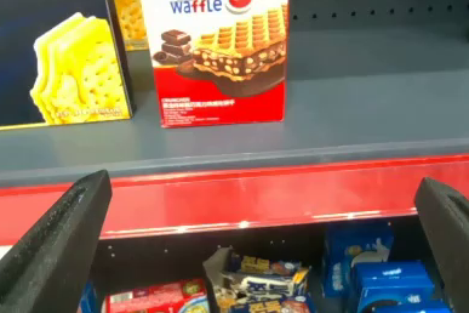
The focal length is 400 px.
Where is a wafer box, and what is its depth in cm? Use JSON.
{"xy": [216, 28], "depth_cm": 26.6}
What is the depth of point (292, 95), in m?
0.356
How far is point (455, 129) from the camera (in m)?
0.300
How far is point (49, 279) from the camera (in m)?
0.085
